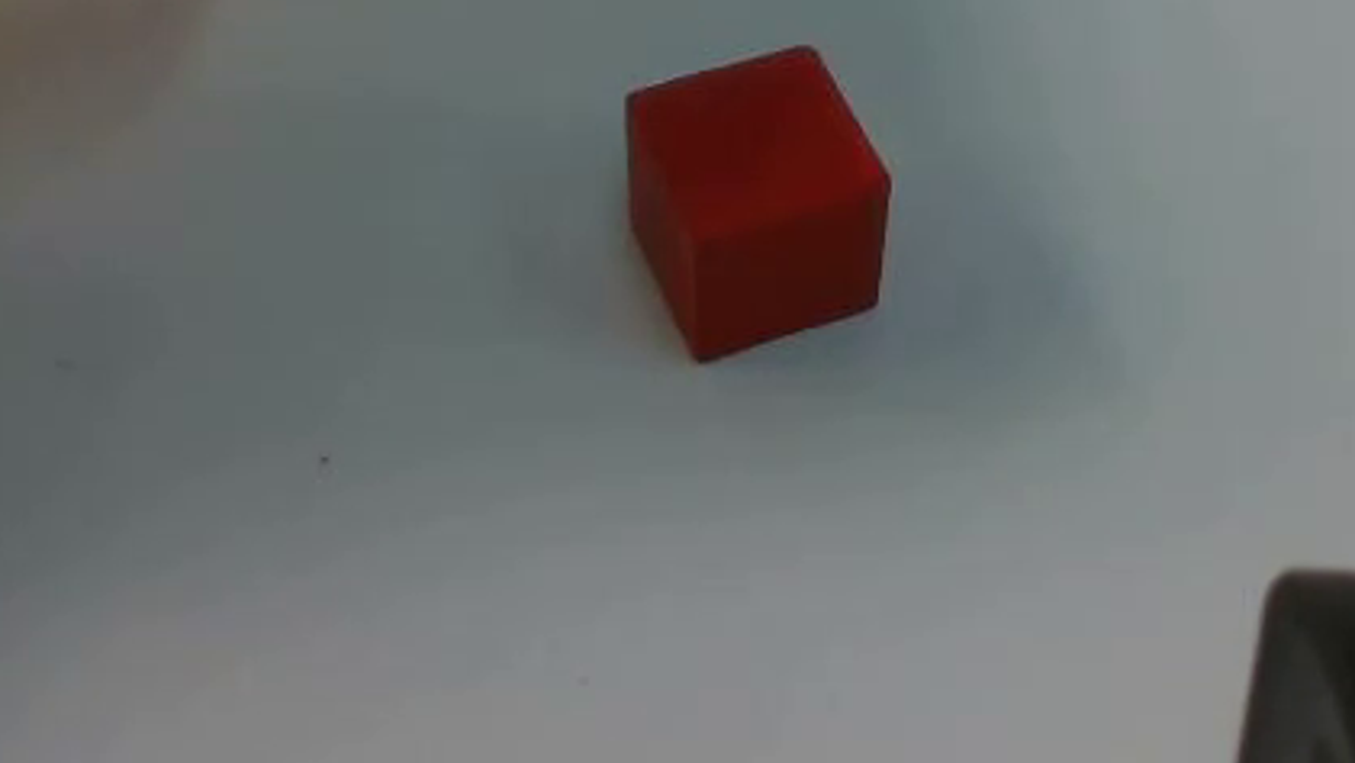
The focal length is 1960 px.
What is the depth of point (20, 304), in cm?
49.7
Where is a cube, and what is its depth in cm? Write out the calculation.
Position in the image: (751, 194)
Edge pixels: (718, 70), (802, 331)
Apparent span = sqrt((802 - 718)**2 + (331 - 70)**2) = 274 px
Actual span ~ 6.7 cm
Distance from the camera = focal length * actual span / apparent span = 1960 * 6.7 / 274 = 47.9 cm
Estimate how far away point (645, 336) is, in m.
0.484
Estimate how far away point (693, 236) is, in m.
0.443
